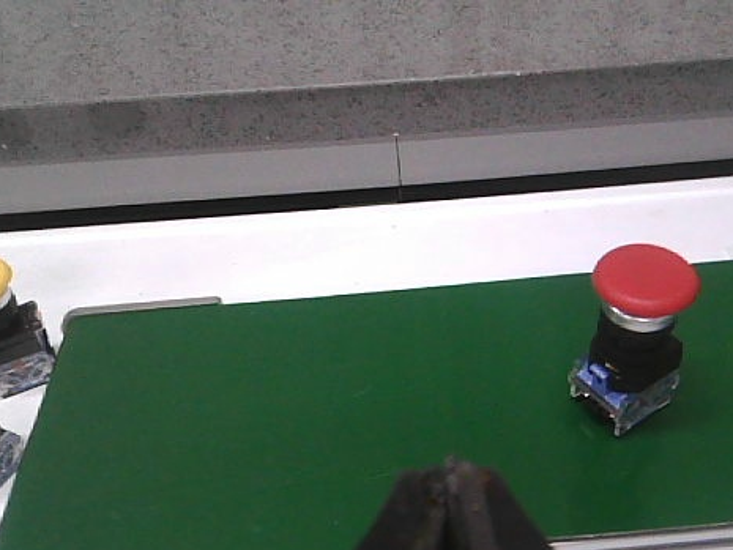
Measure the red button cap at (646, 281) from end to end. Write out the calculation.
Physical span ~ 4.0 cm
Edges: (593, 281), (699, 281)
Apparent span = 699 - 593 = 106 px
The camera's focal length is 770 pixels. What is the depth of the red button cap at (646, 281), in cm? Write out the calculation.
Distance = focal length * physical span / apparent span = 770 * 4.0 / 106 = 29.1 cm
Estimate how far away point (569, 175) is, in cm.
56.3
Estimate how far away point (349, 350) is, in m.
0.369
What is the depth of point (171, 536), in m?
0.303
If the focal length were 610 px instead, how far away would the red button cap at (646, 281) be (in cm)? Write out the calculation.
Distance = focal length * physical span / apparent span = 610 * 4.0 / 106 = 23.0 cm
